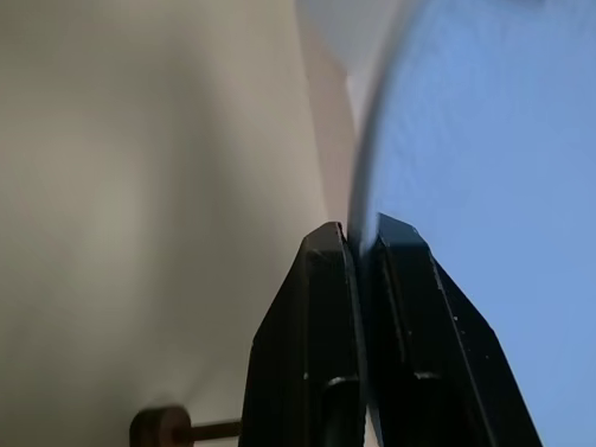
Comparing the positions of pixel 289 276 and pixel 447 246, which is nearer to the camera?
pixel 289 276

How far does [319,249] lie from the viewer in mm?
77

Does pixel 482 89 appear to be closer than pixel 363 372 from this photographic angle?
No

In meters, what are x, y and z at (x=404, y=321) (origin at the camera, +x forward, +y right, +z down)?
(0.067, 0.015, 0.014)

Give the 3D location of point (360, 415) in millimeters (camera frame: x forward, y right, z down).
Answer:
(61, 8, 25)

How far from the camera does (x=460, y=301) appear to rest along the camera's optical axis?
2.76 inches

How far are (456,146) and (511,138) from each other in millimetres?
23

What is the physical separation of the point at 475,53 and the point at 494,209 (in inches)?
1.64

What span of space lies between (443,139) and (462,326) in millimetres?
61

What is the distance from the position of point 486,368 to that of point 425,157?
0.061 m

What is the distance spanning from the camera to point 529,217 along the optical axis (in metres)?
0.134

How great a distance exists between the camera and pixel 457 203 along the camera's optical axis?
120mm

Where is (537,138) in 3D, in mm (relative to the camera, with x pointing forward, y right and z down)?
(135, 70, -25)

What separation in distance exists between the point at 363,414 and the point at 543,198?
104 millimetres

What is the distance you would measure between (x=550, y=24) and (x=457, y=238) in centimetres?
7.1

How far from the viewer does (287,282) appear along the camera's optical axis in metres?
0.075

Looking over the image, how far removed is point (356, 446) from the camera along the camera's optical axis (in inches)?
2.45

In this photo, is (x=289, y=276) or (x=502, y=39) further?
(x=502, y=39)

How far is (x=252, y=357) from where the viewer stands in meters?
0.067

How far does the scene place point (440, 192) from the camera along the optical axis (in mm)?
116

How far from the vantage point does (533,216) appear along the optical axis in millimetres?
135
